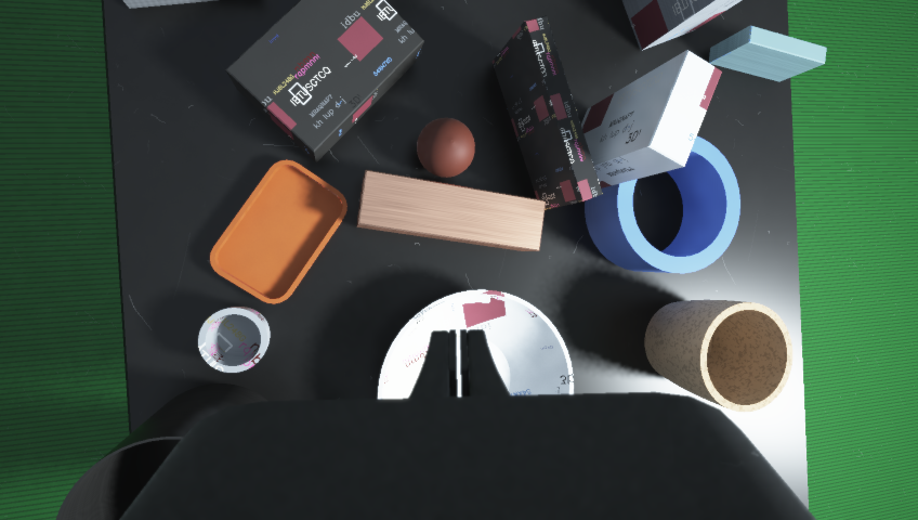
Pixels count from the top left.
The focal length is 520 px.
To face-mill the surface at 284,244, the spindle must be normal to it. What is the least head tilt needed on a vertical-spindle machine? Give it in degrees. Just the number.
0
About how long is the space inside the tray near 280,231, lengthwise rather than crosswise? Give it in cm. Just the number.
8.1
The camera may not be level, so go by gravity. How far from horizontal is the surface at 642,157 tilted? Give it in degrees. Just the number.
90
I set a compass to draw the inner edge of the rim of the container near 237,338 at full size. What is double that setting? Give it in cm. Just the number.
3.2
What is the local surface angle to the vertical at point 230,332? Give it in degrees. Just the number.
90
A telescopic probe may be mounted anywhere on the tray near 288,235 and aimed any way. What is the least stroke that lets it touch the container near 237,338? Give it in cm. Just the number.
0.8
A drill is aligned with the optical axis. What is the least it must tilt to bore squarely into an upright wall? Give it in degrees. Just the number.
77
